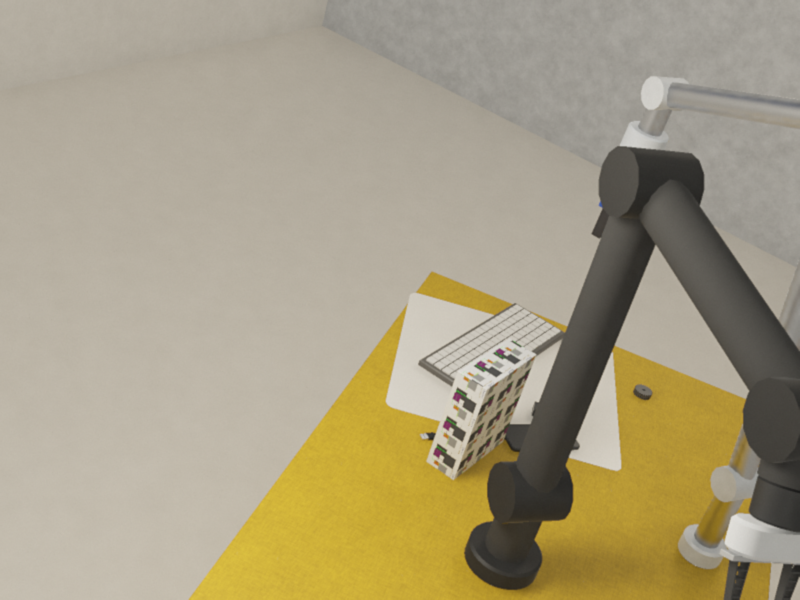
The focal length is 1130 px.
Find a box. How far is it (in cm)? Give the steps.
Location: (480, 407)
Edges: (452, 478), (506, 340)
Apparent size = √((506 − 452)² + (478 − 340)²) = 148 px
True size ≈ 24.9 cm
Depth = focal length × true size / apparent size = 1130 × 24.9 / 148 = 190.1 cm
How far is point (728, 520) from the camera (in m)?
1.812
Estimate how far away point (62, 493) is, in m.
2.824
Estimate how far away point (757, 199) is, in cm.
509.5
